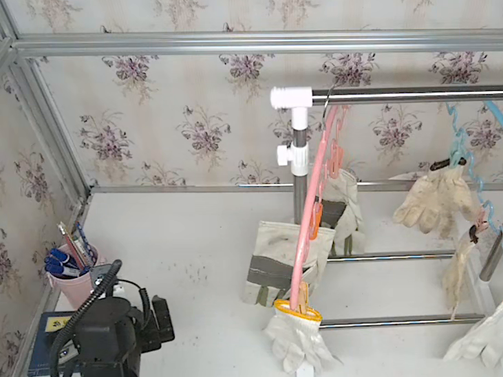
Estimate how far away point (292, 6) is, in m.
0.95
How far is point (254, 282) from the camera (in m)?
0.92
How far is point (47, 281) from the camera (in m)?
0.96
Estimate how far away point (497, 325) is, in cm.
82.0
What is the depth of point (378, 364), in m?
0.94
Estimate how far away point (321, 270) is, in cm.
89.9
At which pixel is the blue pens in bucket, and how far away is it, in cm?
(76, 257), 98.0 cm
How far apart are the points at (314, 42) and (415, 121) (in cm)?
33.7
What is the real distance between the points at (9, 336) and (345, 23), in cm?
89.7
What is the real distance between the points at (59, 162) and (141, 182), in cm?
18.7
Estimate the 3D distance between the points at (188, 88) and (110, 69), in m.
0.16
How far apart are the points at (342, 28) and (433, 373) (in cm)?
68.3
